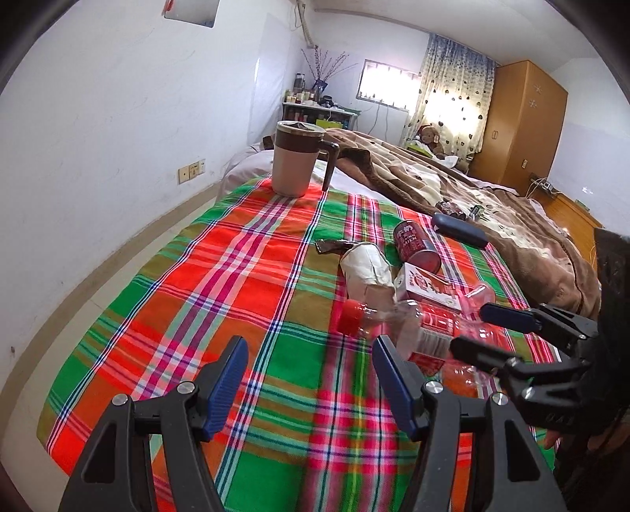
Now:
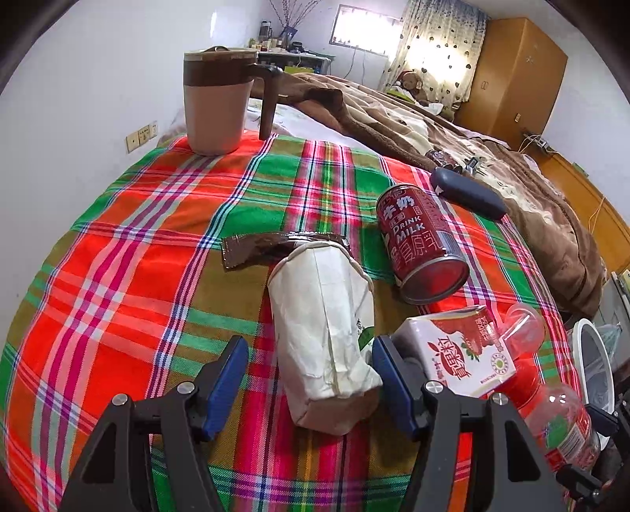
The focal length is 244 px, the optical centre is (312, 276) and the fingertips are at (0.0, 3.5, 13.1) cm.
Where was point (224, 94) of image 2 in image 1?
[302, 158]
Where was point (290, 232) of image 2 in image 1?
[348, 241]
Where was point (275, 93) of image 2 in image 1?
[334, 162]
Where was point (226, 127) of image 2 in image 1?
[300, 180]
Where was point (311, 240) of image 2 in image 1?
[361, 242]
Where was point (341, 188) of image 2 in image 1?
[372, 224]
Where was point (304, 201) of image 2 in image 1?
[352, 229]
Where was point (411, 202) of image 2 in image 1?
[411, 229]
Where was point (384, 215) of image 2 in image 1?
[397, 236]
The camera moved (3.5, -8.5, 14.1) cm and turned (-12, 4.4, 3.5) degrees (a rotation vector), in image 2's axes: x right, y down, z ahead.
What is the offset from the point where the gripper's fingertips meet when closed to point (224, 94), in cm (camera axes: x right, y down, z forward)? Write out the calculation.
Same point in image 1: (302, 158)
Lens distortion: too large to triangulate
Depth by eye ~ 18.8 cm
Right of the camera ~ -9.2 cm
Down from the camera ~ -19.0 cm
Offset = (right, down, depth) - fingertips = (-9.2, -19.0, 18.8) - (0.0, 3.5, 13.1) = (-9.2, -22.5, 5.7) cm
Would closing now pinch that exact spot? no
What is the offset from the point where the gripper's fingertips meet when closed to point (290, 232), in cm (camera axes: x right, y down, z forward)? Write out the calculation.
Same point in image 1: (348, 241)
Lens distortion: small
Corrected for the turn = (348, 241) rotated by (12, -4.4, -3.5) degrees = (327, 185)
Disparity in y = 185 - 232 = -47 px
Pixels from centre = 185 - 276 = -91 px
Depth = (focal length * move down - pixels from centre * move ahead) / disparity = (244 * (-8.5) - (-91) * 14.1) / (-47) = (-2074 - (-1283.1)) / (-47) = -790.9 / (-47) = 16.8 cm
Right of the camera = (x - centre x) * depth / focal length = (290 - 312) * 16.8 / 244 = -1.5 cm
Down from the camera = (y - centre y) * depth / focal length = (232 - 276) * 16.8 / 244 = -3.0 cm
Offset = (right, down, depth) - fingertips = (-1.5, -3.0, 16.8) - (0.0, 3.5, 13.1) = (-1.5, -6.5, 3.7) cm
Would closing now pinch that exact spot? no
